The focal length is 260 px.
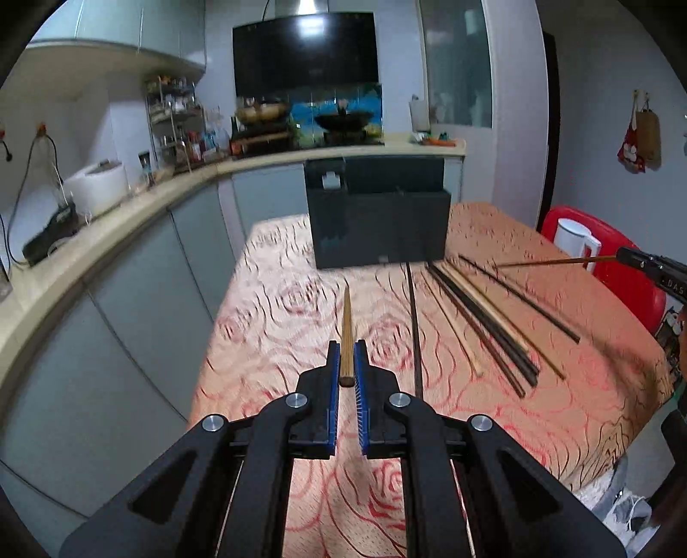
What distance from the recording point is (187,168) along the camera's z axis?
3.614 ft

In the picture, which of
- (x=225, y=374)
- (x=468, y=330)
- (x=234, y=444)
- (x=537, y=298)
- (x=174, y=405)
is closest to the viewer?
(x=234, y=444)

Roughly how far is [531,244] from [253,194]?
1.121m

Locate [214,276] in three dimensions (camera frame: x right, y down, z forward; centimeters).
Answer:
(-55.5, -3.5, 104.7)

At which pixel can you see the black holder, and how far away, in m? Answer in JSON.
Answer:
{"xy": [378, 219], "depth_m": 0.366}

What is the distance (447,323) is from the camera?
0.295 metres

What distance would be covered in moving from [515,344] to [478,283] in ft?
0.415

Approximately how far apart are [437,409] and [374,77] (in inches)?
65.72

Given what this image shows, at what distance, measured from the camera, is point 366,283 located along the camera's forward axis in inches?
14.80

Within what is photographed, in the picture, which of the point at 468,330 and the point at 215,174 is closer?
the point at 468,330

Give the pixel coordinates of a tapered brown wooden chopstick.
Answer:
(348, 317)

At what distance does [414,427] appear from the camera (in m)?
0.066

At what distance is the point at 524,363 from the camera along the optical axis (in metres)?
0.223

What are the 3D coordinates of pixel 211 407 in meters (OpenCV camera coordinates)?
(-0.128, 0.120, 0.216)

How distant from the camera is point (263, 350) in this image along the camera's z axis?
28.0 centimetres

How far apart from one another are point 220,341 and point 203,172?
974mm

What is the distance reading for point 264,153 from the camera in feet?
3.790

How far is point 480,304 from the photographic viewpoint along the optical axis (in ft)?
1.038

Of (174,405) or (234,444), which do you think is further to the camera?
(174,405)
